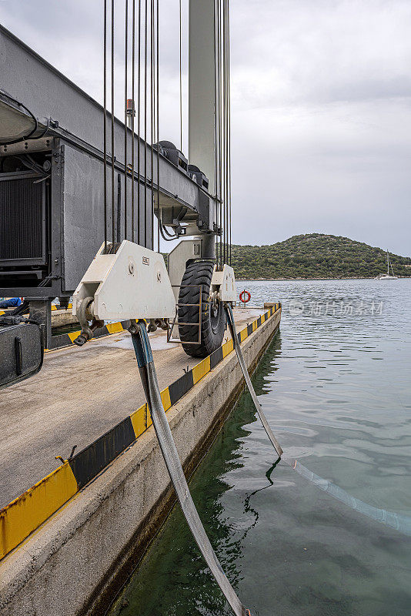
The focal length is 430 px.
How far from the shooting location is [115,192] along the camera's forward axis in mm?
4387

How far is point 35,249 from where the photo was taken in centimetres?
407

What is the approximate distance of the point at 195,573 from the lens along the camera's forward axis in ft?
8.62

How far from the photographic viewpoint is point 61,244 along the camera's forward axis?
3885 millimetres

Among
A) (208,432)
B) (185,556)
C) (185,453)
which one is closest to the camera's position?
(185,556)

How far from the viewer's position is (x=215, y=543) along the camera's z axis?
2.96 meters

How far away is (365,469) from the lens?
4098 millimetres

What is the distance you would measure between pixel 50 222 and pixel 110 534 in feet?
9.13

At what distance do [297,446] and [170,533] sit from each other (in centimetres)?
203

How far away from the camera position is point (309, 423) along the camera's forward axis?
542 cm

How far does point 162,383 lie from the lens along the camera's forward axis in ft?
15.0

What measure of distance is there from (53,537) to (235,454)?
292 centimetres

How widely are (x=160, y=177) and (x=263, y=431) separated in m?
3.41

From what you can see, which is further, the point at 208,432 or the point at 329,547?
the point at 208,432

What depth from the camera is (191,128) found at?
8578 mm

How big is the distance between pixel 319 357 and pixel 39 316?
282 inches

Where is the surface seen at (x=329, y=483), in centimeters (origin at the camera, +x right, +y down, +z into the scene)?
(108, 154, 380)

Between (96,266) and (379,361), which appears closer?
(96,266)

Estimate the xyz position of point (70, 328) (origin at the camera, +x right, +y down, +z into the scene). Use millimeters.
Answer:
(-4011, 606, 12914)

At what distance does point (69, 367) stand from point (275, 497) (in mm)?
2924

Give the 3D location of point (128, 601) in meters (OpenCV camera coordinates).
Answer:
(-0.42, 1.60, 2.38)

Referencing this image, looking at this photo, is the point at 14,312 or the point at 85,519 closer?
the point at 85,519

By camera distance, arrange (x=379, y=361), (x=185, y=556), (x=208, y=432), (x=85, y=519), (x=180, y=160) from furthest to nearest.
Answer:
(x=379, y=361) > (x=180, y=160) > (x=208, y=432) > (x=185, y=556) > (x=85, y=519)
